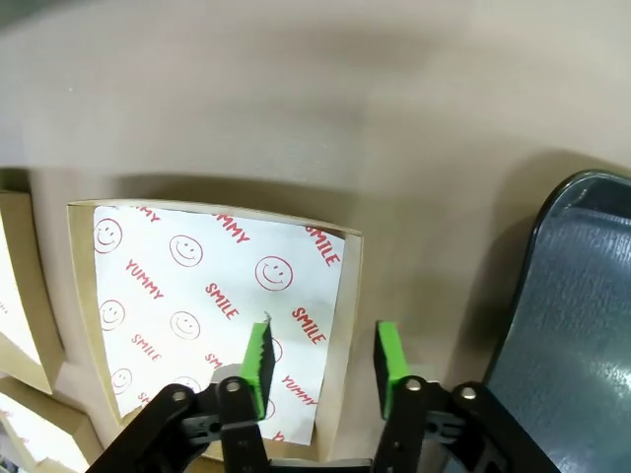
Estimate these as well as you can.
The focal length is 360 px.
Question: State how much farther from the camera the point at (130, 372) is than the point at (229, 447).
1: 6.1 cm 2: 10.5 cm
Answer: 2

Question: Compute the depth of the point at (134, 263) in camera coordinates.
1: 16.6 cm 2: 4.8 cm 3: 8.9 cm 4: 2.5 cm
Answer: 1

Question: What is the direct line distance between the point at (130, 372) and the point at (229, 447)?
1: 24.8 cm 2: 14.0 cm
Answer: 2

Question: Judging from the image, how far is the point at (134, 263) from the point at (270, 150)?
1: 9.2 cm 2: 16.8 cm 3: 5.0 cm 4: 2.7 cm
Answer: 1

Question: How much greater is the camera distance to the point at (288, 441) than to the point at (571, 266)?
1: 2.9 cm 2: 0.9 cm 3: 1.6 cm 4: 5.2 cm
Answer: 4

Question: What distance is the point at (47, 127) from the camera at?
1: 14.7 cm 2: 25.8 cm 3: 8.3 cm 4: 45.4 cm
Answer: 1

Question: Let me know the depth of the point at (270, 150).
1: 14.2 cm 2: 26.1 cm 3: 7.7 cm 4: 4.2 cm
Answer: 1

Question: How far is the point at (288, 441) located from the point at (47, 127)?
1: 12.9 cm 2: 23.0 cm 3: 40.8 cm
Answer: 2

